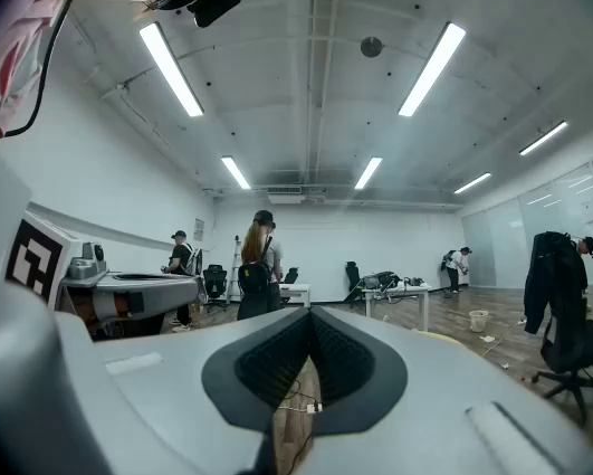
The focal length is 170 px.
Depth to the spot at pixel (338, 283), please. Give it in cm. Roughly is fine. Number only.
424

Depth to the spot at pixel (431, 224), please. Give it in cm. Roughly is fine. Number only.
420

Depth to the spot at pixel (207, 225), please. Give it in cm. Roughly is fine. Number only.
450

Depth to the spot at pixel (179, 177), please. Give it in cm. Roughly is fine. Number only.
330

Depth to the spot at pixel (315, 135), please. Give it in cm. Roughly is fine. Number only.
285

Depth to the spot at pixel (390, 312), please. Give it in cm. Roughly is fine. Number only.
300

